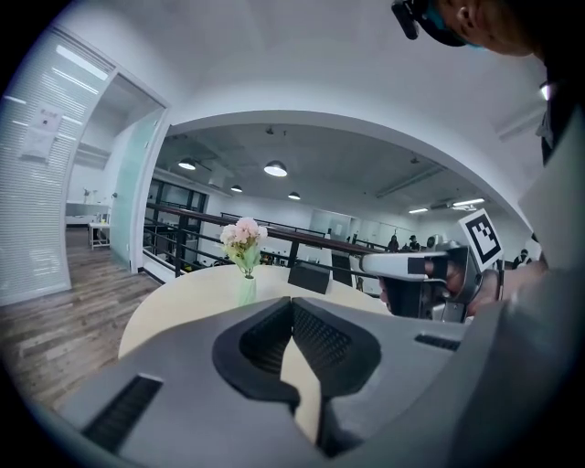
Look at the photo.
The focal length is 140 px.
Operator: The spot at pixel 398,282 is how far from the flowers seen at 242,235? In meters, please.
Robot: Best guess: 0.376m.
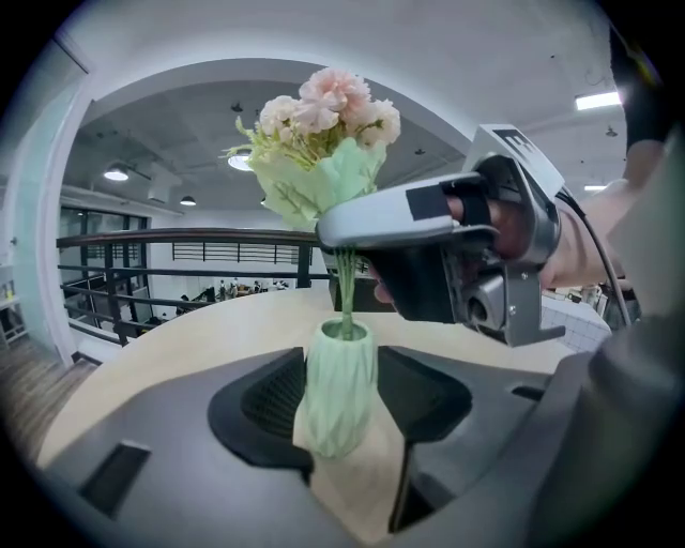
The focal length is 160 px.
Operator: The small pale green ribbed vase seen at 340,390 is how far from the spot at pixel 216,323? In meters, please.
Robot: Best guess: 0.348m.
